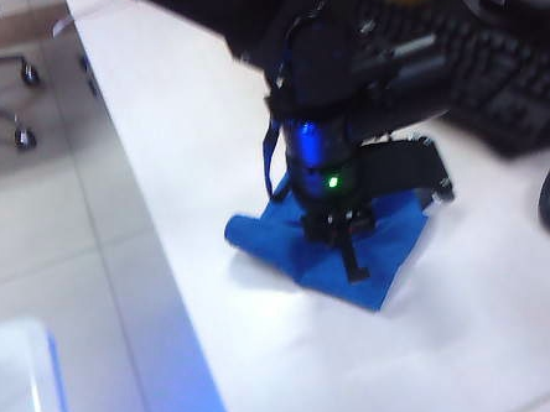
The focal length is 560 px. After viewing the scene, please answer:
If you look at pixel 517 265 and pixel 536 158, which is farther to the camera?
pixel 536 158

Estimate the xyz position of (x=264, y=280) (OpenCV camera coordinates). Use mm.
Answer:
(-10, 70, 531)

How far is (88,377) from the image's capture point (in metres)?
1.290

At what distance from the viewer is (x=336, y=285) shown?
0.505m

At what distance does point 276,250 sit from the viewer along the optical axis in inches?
20.22

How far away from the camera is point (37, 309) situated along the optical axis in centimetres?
143.1

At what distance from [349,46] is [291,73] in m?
0.037

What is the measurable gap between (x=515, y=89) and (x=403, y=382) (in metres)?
0.366

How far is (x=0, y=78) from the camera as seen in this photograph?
2172 millimetres

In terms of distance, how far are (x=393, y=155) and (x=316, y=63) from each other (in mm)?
137

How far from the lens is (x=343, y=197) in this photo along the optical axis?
1.380 ft

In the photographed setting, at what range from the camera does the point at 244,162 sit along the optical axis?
0.650m

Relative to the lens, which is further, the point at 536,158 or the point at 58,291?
the point at 58,291

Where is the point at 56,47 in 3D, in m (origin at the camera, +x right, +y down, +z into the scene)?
(-0.846, -0.616, 2.288)

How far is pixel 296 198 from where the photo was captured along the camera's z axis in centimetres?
44.2

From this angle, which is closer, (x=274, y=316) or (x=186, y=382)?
(x=274, y=316)

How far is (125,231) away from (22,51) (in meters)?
1.132

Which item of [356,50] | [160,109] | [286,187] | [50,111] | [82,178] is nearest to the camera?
[356,50]

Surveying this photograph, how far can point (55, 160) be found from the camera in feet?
5.964

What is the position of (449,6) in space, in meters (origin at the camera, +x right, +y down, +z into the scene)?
(0.255, -0.293, 0.818)

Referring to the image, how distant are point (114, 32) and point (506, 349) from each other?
2.354ft

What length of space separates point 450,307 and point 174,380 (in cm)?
91.1

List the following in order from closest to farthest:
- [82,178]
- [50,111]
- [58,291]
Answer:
[58,291] < [82,178] < [50,111]
